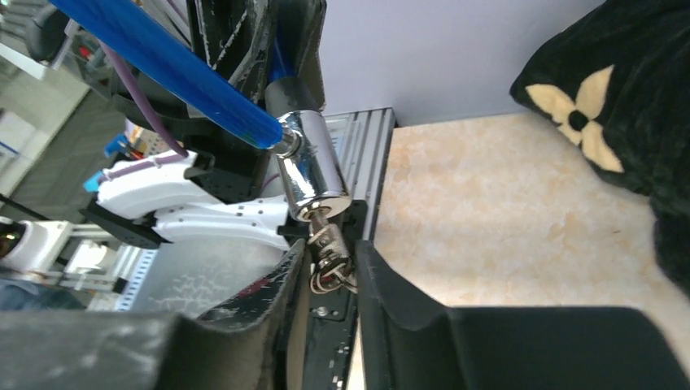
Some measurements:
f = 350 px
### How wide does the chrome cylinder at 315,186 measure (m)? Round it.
0.02 m.

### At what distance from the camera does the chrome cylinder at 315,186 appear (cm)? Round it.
13 cm.

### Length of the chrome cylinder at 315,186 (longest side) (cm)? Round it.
4 cm.

